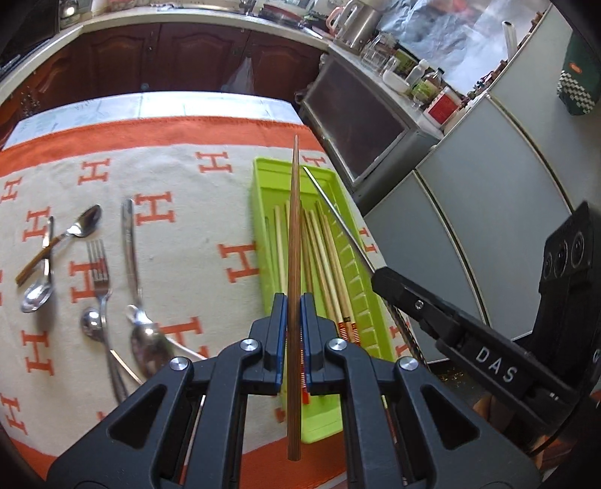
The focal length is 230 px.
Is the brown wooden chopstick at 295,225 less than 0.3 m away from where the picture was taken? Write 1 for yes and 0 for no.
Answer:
1
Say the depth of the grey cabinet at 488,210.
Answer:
0.411 m.
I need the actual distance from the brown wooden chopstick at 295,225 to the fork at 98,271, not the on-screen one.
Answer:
0.202 m.
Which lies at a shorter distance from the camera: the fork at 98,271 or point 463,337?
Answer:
Point 463,337.
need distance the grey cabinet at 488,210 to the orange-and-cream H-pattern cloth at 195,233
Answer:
0.607 m.
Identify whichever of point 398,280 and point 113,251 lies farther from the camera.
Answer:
Point 113,251.
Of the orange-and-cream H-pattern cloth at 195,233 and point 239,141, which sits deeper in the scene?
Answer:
Point 239,141.
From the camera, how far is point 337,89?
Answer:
0.809 m.
